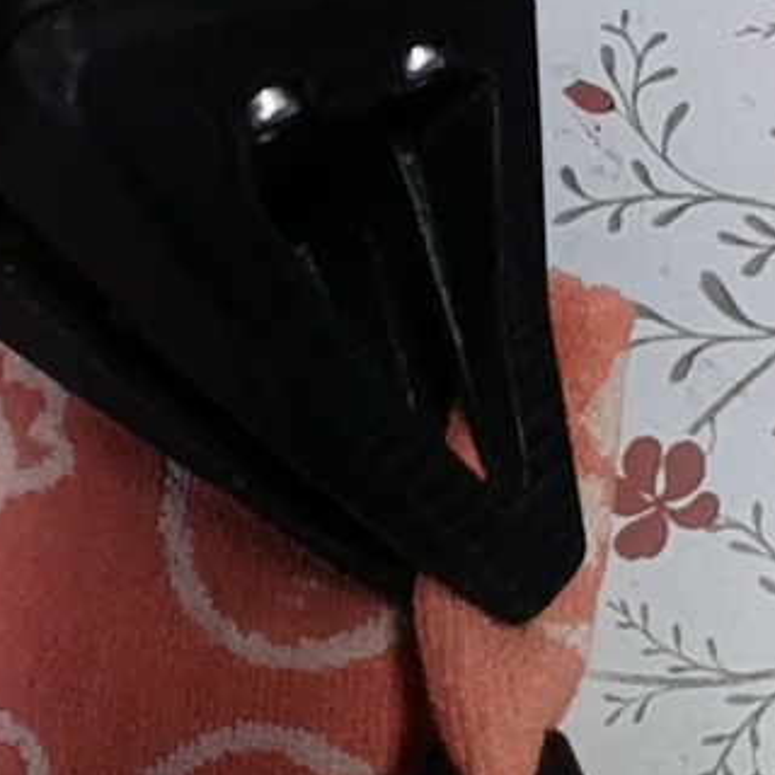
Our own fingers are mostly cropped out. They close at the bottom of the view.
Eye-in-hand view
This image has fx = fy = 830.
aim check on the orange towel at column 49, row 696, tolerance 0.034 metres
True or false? False
